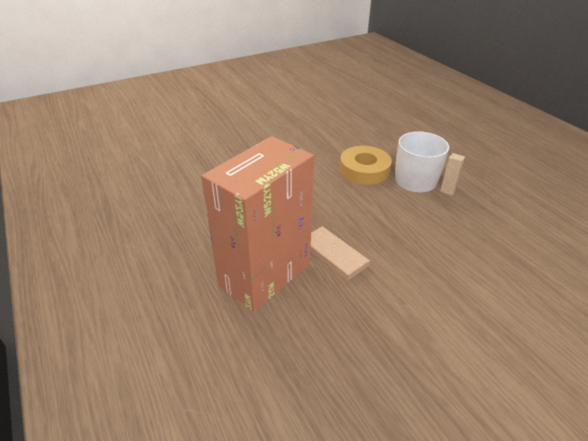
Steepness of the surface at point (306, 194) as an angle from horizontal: 90 degrees
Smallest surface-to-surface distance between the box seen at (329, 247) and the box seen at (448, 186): 17.8 centimeters
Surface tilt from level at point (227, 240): 90 degrees
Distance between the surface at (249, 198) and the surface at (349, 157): 30.8 centimeters
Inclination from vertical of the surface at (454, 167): 0 degrees
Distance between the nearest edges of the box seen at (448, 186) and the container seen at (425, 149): 0.5 centimeters
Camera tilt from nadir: 50 degrees
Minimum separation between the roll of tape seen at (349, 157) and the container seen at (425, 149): 0.7 centimeters
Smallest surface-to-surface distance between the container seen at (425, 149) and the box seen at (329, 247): 14.5 centimeters
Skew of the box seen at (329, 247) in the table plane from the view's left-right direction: 49 degrees
